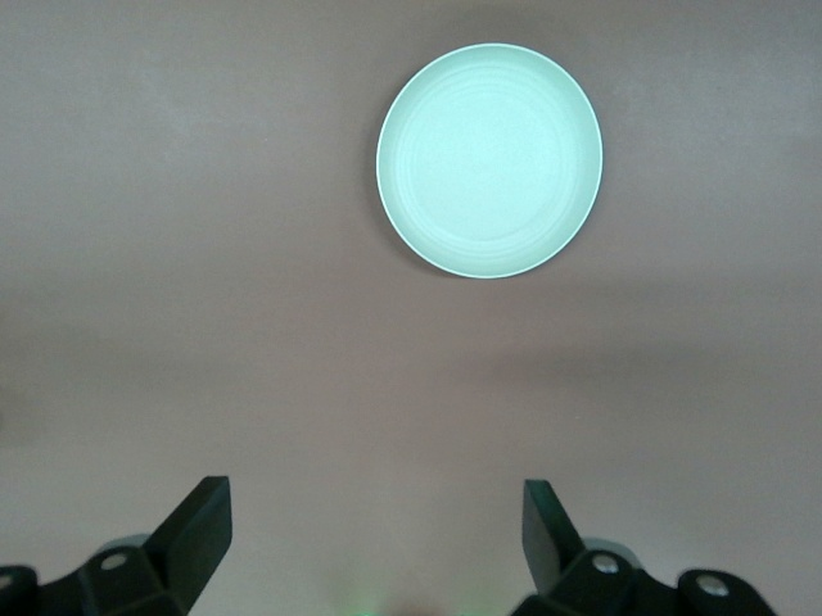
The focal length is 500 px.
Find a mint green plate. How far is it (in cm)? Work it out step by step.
Location: (488, 159)
Opposite edges: (407, 243), (572, 78)
Span in the image = √((572 - 407)² + (243 - 78)²) = 233 px
Real span ≈ 22.7 cm
Distance = focal length · real span / span in the image = 500 · 22.7 / 233 = 48.7 cm
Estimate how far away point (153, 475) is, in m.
0.60
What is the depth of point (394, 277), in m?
0.54
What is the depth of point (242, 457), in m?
0.59
